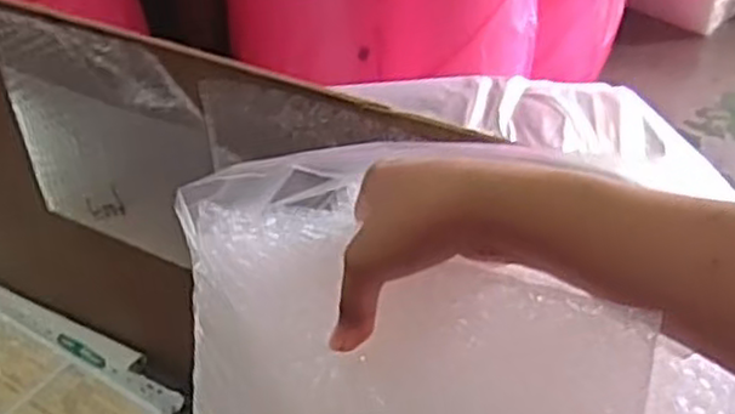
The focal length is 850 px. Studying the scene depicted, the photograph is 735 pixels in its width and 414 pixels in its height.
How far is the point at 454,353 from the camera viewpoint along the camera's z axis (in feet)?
1.19

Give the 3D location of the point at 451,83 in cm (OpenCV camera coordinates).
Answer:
(12.2, -17.4, 122.6)

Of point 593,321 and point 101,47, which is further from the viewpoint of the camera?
point 101,47

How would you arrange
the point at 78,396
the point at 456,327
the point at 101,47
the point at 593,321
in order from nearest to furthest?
the point at 593,321 < the point at 456,327 < the point at 101,47 < the point at 78,396

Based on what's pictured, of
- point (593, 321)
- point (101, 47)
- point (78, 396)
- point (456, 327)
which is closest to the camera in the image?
point (593, 321)

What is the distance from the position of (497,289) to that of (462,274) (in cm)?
2.2

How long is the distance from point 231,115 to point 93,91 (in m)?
0.15

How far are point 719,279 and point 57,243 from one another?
0.89m

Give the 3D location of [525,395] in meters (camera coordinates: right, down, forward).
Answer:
(0.064, 0.076, 0.338)

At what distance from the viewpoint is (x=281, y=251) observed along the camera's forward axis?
423 mm

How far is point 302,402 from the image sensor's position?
0.41m

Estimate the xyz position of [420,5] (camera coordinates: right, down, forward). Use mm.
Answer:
(104, -382, 1668)

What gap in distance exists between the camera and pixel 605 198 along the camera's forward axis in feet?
0.99

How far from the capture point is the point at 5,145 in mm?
962

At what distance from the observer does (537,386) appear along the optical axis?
1.095 feet

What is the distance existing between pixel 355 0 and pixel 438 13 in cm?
16.1

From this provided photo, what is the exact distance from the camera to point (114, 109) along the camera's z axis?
77.8 cm

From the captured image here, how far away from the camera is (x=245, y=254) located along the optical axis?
43.1cm

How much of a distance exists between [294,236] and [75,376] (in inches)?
27.29

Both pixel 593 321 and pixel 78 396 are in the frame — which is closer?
pixel 593 321

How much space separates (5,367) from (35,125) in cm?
34.2

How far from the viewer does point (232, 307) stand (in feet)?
1.42
